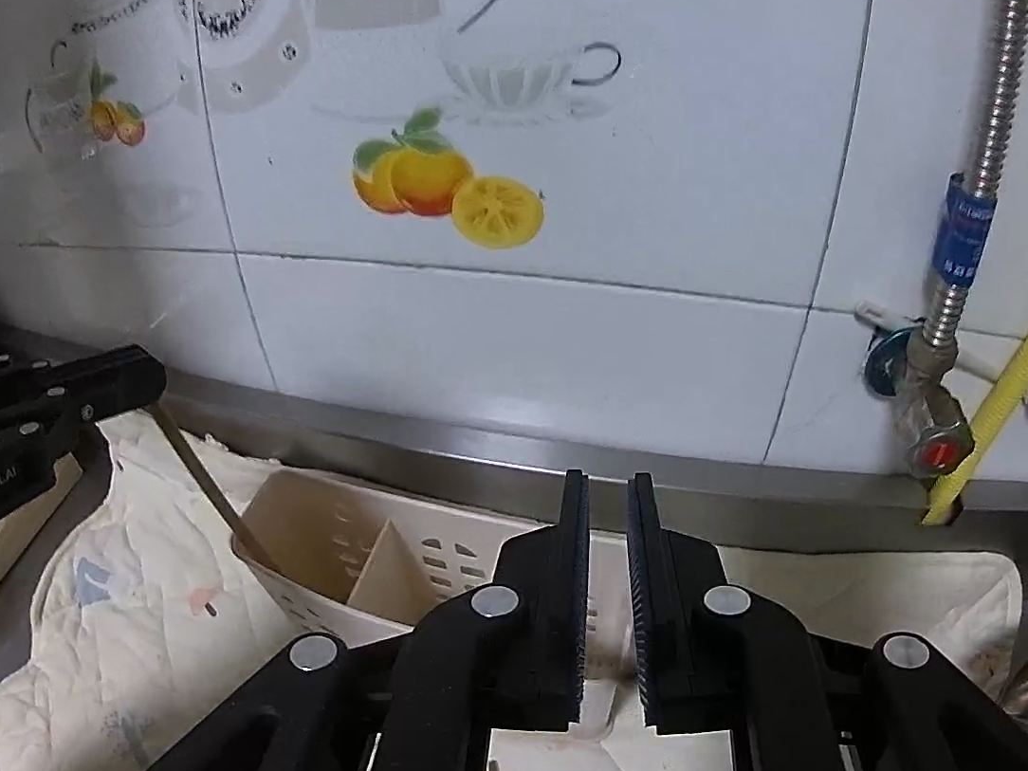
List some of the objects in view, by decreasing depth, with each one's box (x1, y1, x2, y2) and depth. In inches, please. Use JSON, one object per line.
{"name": "beige plastic utensil holder", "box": [231, 470, 633, 679], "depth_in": 12.0}
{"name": "metal valve", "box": [895, 379, 975, 479], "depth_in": 8.6}

